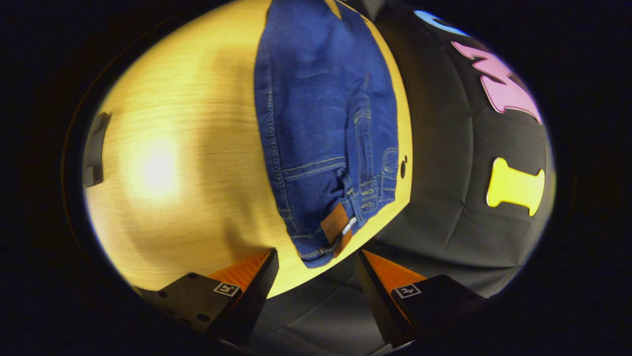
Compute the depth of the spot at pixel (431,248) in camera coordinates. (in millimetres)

Somewhere near 478 millimetres.

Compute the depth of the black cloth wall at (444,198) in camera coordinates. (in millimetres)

Somewhere near 423 millimetres.

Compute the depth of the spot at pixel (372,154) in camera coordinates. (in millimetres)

Somewhere near 230 millimetres.

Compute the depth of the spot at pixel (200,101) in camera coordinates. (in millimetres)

Somewhere near 77 millimetres.

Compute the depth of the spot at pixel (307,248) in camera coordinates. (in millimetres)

Somewhere near 158 millimetres.

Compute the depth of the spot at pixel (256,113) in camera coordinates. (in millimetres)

Somewhere near 112 millimetres.

